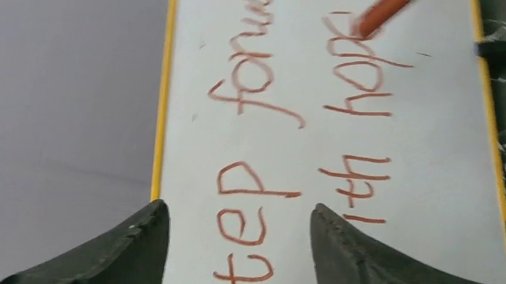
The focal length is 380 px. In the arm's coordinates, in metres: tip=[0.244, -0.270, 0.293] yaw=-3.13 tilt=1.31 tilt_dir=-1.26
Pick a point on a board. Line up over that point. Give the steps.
Board: at (311, 117)
Where the gripper would land: (447, 245)
Gap right in the image: about -0.059 m
Gap up in the image: about 0.101 m
Image right, in the arm's axes = (cos(yaw), sin(yaw)) = (cos(-3.13), sin(-3.13)) = (-1.000, -0.012)
Image up, in the arm's axes = (-sin(yaw), cos(yaw)) = (0.012, -1.000)
Move = gap right * image right + gap up * image up = -0.059 * (-1.000, -0.012) + 0.101 * (0.012, -1.000) = (0.060, -0.100) m
Goal = tip + move = (0.244, -0.270) + (0.060, -0.100) = (0.304, -0.370) m
Length of the move = sqrt(0.060^2 + (-0.100)^2) = 0.117 m
Already lined up (within 0.02 m)? 0.117 >= 0.02, so no
